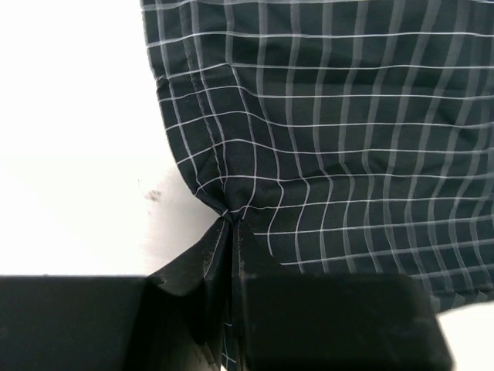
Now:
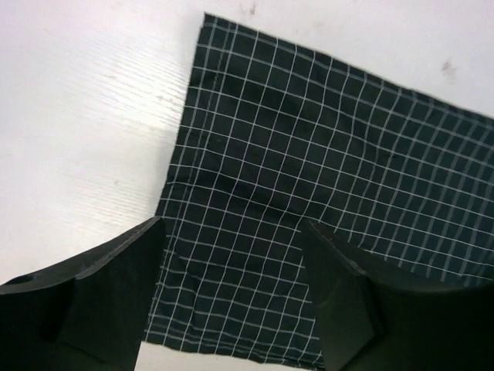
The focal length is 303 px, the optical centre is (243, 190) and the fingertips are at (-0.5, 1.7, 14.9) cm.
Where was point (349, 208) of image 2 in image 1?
[463, 24]
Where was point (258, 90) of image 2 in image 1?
out of view
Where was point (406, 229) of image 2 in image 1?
out of view
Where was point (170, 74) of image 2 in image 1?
out of view
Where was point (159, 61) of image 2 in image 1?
out of view
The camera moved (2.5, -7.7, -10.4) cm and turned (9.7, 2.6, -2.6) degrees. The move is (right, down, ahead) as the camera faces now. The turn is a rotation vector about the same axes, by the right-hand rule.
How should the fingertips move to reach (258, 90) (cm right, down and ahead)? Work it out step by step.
Match in image 1: out of view, so can't triangulate
Estimated depth: about 25.3 cm
Right of the camera = (x - centre x) * depth / focal length = (258 - 243) * 25.3 / 303 = 1.3 cm
Down from the camera = (y - centre y) * depth / focal length = (90 - 190) * 25.3 / 303 = -8.3 cm
Offset = (right, down, depth) - fingertips = (1.3, -8.3, 25.3) - (-0.5, 1.7, 14.9) = (1.8, -10.0, 10.4) cm
Would the fingertips close on that exact spot? no
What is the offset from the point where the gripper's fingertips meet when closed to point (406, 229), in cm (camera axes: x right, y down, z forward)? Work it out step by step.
Match in image 1: out of view, so can't triangulate
Estimated depth: about 30.5 cm
Right of the camera: about 16.6 cm
Down from the camera: about 4.0 cm
Offset = (right, down, depth) - fingertips = (16.6, 4.0, 30.5) - (-0.5, 1.7, 14.9) = (17.1, 2.3, 15.6) cm
Would the fingertips close on that exact spot? no
